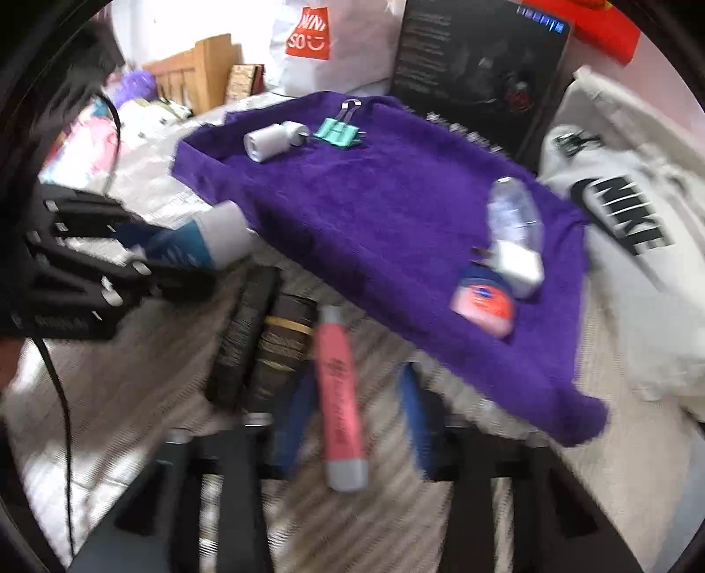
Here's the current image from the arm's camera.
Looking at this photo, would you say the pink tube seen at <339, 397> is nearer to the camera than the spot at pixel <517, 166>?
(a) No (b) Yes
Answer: b
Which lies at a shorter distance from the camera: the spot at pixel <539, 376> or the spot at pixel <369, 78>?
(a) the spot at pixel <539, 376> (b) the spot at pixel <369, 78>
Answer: a
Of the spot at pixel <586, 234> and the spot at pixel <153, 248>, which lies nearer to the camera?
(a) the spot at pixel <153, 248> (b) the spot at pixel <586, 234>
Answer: a
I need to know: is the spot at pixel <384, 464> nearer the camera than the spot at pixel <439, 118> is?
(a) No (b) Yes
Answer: b
